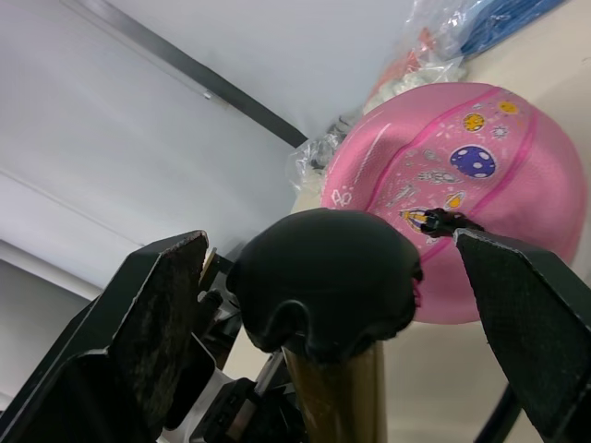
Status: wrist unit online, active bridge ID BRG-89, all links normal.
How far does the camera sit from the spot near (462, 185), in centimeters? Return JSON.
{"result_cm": 21}
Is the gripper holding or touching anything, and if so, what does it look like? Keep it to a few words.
Apparently a black-capped, brownish cylindrical object
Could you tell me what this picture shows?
A dark gripper and a black-topped brownish cylinder are in front of a rounded pink object with a space-themed printed band, on a pale surface with some clear plastic bags behind it.
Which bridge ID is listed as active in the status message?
The active bridge ID is BRG-89.
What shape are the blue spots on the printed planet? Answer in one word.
Round
